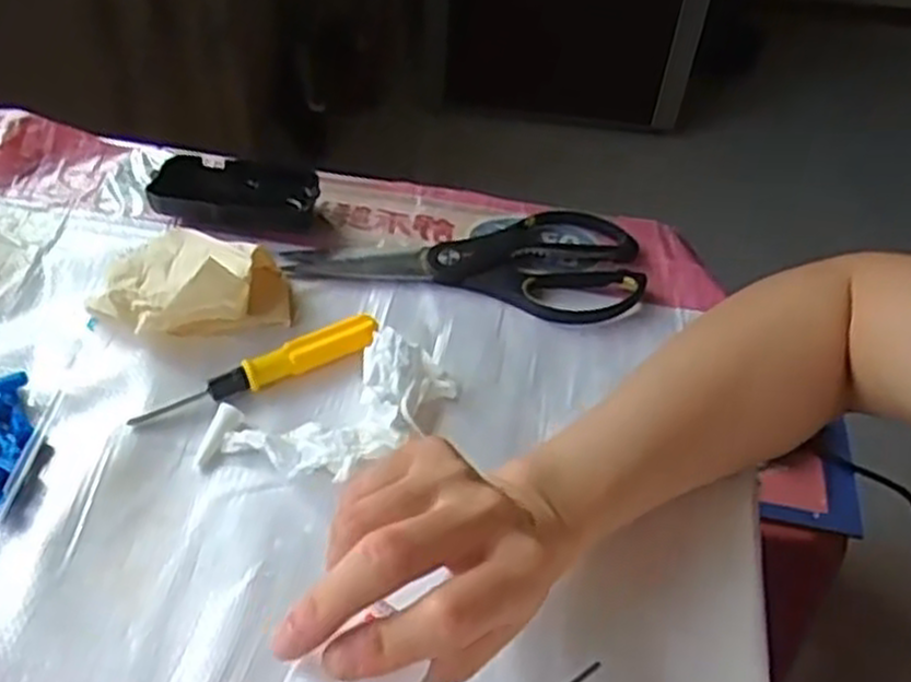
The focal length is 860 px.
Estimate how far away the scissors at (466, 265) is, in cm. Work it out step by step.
Edges: (286, 251), (632, 309)
Real size parallel to the image plane: about 22.4 cm
Apparent size = sqrt((632 - 286)^2 + (309 - 251)^2) = 351 px
Distance = focal length * real size / apparent size = 860 * 22.4 / 351 = 54.9 cm
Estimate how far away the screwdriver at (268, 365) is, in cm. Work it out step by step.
Edges: (128, 424), (377, 325)
Real size parallel to the image plane: about 14.7 cm
Apparent size = sqrt((377 - 128)^2 + (424 - 325)^2) = 268 px
Distance = focal length * real size / apparent size = 860 * 14.7 / 268 = 47.2 cm
